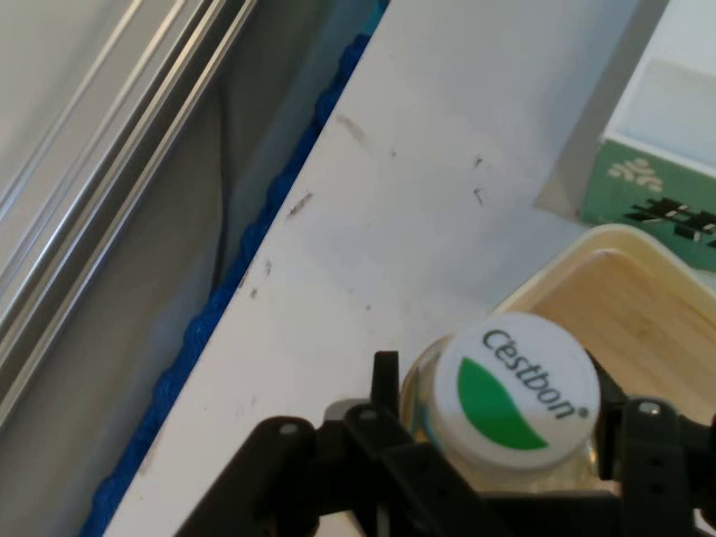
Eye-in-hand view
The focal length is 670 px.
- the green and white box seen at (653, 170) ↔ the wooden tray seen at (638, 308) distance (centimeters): 7.6
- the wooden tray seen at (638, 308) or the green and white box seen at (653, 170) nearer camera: green and white box
